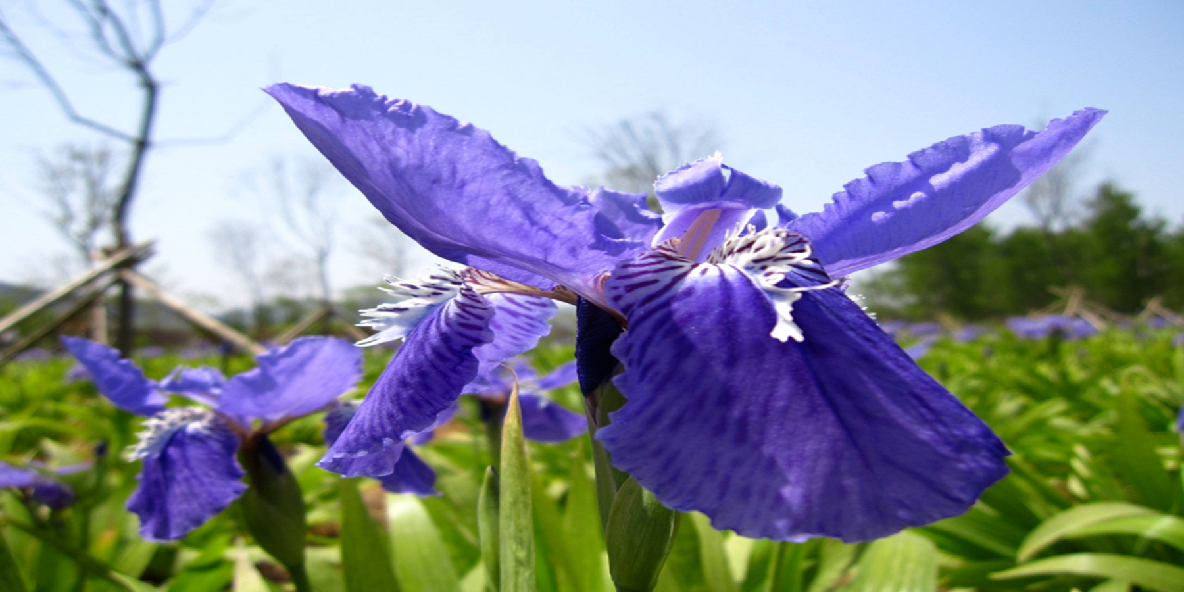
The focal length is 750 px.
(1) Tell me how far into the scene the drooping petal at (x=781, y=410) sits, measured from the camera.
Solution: approx. 96 millimetres
